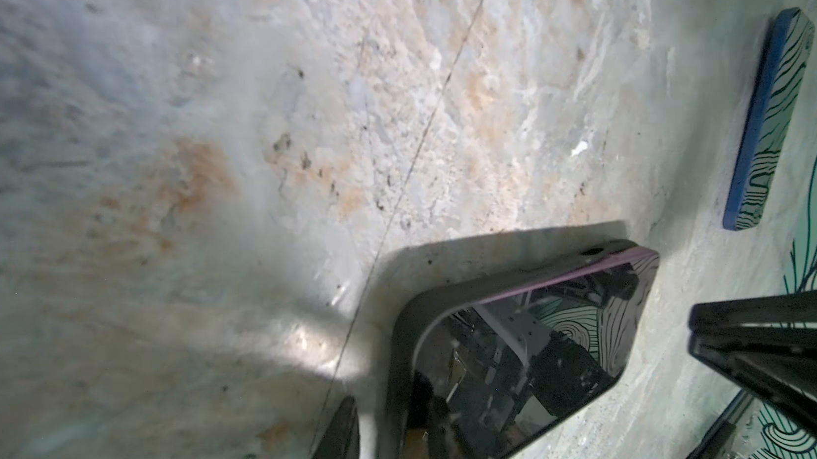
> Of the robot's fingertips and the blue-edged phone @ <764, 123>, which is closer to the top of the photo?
the blue-edged phone @ <764, 123>
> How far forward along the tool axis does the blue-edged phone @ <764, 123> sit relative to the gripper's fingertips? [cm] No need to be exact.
18
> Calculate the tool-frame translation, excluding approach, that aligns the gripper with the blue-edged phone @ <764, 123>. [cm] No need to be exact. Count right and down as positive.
[27, -4]
